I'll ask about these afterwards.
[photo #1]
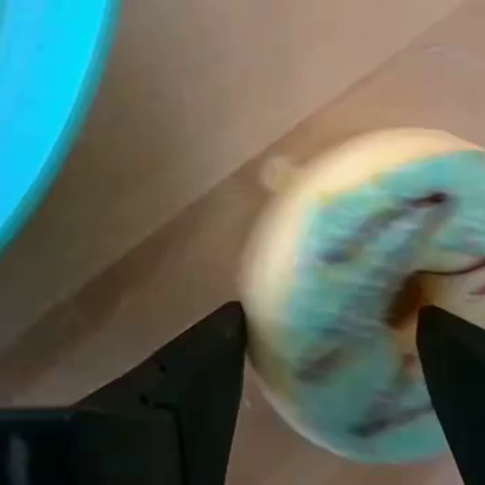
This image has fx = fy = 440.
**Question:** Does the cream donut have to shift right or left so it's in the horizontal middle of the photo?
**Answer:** left

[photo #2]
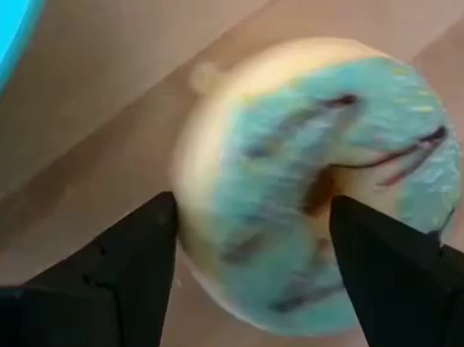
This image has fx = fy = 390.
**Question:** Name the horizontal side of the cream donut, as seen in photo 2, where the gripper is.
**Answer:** left

